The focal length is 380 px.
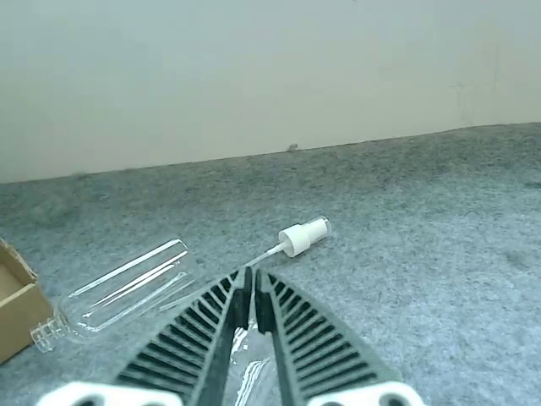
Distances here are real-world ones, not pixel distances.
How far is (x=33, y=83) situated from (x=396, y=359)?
45.4cm

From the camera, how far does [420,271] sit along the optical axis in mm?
280

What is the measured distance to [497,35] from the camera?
396 millimetres

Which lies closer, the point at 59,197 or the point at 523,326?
the point at 523,326

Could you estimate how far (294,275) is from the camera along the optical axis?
0.958ft

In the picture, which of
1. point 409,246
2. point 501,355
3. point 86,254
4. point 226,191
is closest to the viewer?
point 501,355

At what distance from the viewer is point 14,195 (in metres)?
0.457

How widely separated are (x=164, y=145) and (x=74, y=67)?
12.3cm

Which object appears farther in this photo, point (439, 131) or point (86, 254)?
point (439, 131)

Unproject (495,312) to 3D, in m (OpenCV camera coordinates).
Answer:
(0.138, 0.070, 0.244)

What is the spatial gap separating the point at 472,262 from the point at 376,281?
2.85 inches

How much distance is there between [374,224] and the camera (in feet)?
1.086

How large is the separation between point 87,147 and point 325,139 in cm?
29.0

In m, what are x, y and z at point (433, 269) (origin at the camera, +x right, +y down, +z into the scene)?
(0.112, 0.048, 0.280)

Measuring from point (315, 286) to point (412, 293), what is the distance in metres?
0.067

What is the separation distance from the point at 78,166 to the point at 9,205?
0.086 meters

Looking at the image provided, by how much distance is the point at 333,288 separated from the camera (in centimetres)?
27.7

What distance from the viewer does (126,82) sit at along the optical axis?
0.423 meters

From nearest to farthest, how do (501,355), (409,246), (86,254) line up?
(501,355) → (409,246) → (86,254)

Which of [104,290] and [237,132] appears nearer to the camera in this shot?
[104,290]

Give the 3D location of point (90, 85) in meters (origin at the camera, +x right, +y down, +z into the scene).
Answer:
(-0.210, -0.131, 0.424)

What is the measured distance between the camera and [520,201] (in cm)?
33.2

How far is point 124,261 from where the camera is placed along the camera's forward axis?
331 mm
